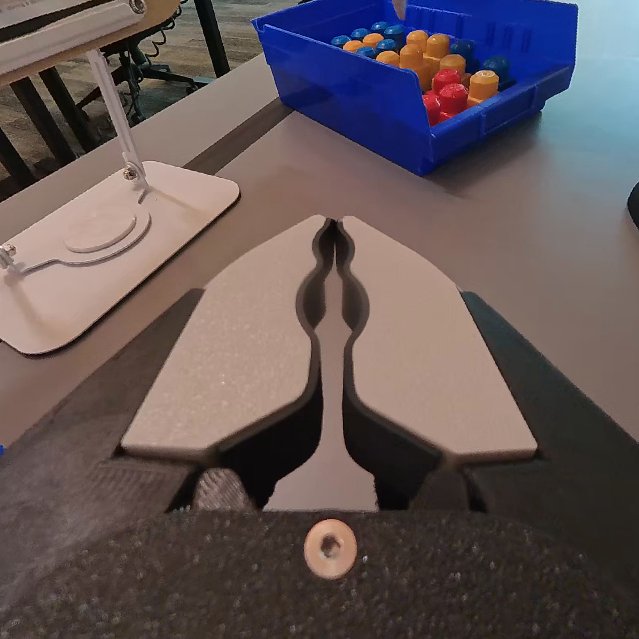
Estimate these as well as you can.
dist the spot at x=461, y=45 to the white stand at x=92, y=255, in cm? 44.1
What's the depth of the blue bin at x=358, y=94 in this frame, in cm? 38.3
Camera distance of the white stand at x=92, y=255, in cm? 37.0
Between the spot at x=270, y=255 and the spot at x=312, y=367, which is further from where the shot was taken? spot at x=270, y=255
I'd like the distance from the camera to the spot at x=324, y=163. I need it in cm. 42.8
